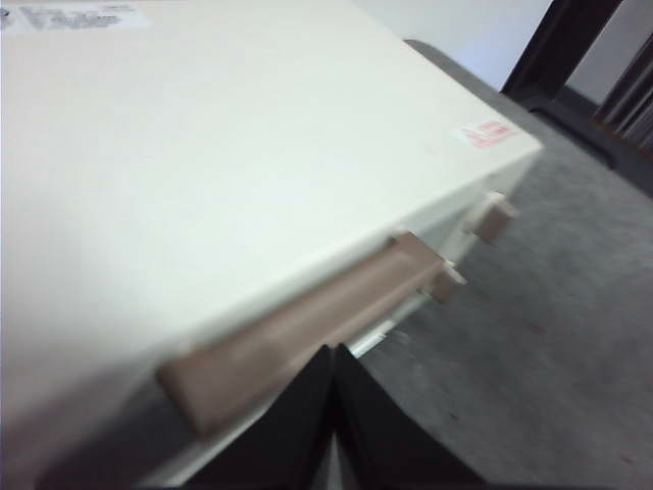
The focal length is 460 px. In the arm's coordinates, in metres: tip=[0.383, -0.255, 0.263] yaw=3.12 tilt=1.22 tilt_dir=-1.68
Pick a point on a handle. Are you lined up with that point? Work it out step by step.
Handle: pixel (307, 331)
Spot straight below the gripper: (316, 409)
Error right in the image ≈ -0.003 m
Error up in the image ≈ 0.037 m
Image right, in the arm's axes = (cos(yaw), sin(yaw)) = (cos(3.12), sin(3.12)) = (-1.000, 0.022)
Image up, in the arm's axes = (-sin(yaw), cos(yaw)) = (-0.022, -1.000)
Move = error right × image right + error up × image up = -0.003 × (-1.000, 0.022) + 0.037 × (-0.022, -1.000) = (0.002, -0.037) m
New position = tip + move = (0.383, -0.255) + (0.002, -0.037) = (0.385, -0.292) m
Length of the move = √(0.002² + (-0.037)²) = 0.037 m
Lined up (within 0.02 m)? 0.037 ≥ 0.02, so no
